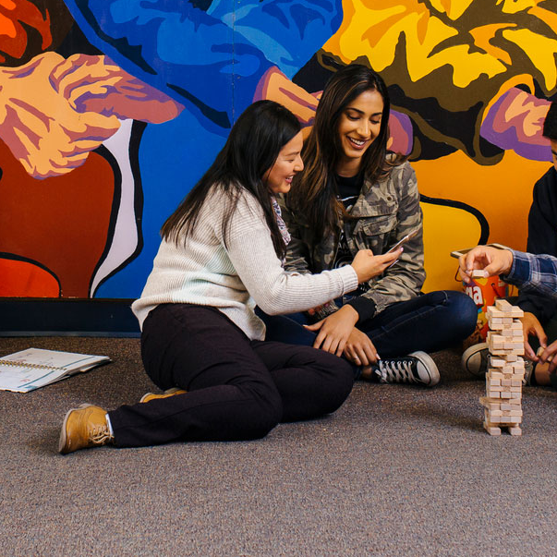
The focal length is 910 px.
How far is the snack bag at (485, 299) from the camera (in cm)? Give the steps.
Opposite edges: (465, 248), (484, 341)
True span ≈ 33.2 cm
Span in the image = √((484 - 465)² + (341 - 248)²) = 95 px
Depth = focal length · true span / span in the image = 910 · 33.2 / 95 = 318.0 cm
